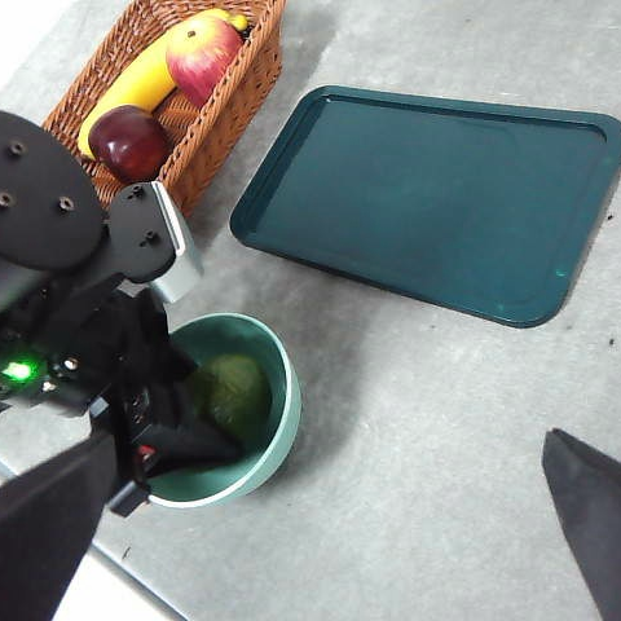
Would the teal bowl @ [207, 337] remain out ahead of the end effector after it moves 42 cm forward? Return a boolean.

false

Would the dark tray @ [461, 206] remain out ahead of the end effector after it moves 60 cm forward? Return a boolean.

false

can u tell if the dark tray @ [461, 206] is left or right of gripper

Looks like right.

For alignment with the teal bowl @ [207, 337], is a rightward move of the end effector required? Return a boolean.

false

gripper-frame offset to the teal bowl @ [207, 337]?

Move 7.9 cm left, 8.2 cm down and 24.3 cm forward.

